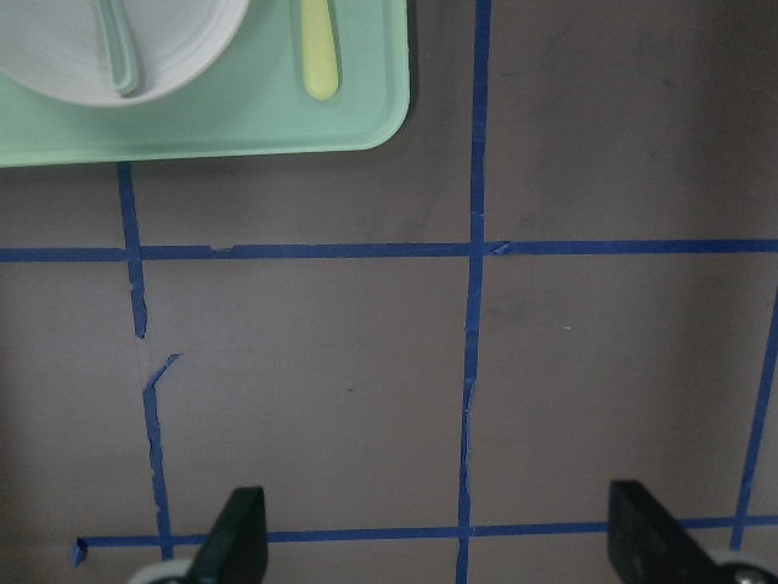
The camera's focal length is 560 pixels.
(1) How far is the plate at [52, 49] laterally from where the fingertips are? Report lengths in inches.
Solution: 9.1 in left, more or less.
(2) For pointing straight at the plate at [52, 49], is the needed shift up or down in the camera frame?
Solution: Up, in the image.
(3) What is the depth value of the plate at [52, 49]? Report lengths in inches.
Solution: The depth is 14.1 in.
